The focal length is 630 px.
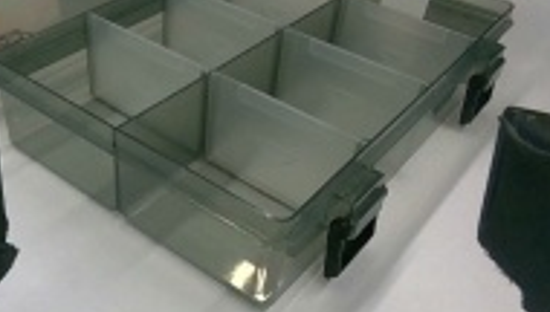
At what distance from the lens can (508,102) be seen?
0.319 meters

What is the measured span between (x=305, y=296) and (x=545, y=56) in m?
0.231

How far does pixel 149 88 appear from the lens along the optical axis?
25.0 centimetres

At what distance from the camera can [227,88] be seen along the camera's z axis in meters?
0.225

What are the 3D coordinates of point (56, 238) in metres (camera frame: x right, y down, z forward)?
(-0.076, 0.029, 0.211)

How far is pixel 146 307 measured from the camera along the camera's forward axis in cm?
19.4

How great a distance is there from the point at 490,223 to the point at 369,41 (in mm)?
204

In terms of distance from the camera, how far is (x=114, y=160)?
202 millimetres

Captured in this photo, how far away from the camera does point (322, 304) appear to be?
20.5 cm

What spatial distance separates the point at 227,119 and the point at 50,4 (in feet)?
0.550

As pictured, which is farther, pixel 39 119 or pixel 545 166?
pixel 39 119

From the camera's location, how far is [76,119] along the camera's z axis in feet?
0.661

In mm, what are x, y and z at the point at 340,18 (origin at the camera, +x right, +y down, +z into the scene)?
(29, -64, 300)

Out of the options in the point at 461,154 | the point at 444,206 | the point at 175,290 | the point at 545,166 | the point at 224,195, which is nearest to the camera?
the point at 545,166

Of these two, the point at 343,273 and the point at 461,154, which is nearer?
the point at 343,273

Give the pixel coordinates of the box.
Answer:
(267, 93)

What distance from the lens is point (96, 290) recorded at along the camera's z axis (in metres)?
0.196

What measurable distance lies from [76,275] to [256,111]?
0.084 metres
